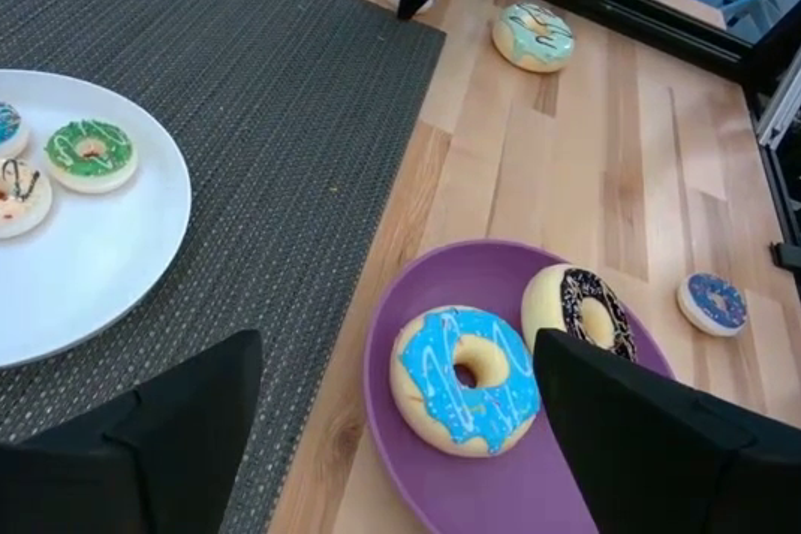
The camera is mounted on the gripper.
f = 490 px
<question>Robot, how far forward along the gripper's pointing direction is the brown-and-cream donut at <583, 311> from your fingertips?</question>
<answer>15.4 cm</answer>
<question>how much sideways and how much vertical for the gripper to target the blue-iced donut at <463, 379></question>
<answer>Right by 4.7 cm and down by 9.2 cm</answer>
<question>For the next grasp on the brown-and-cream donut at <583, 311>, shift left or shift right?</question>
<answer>Right</answer>
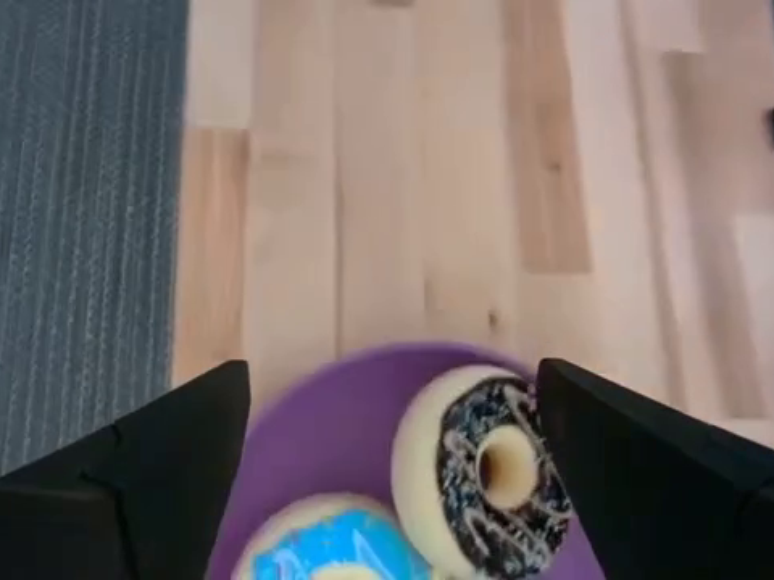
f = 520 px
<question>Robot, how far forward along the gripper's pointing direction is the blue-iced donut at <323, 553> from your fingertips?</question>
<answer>5.1 cm</answer>
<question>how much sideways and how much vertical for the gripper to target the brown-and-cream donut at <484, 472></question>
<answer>Right by 4.0 cm and down by 7.4 cm</answer>
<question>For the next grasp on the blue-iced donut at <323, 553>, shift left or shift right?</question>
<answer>Left</answer>
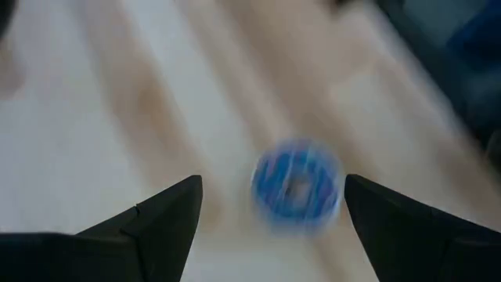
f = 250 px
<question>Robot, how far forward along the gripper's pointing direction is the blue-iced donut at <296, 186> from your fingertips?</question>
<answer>0.6 cm</answer>
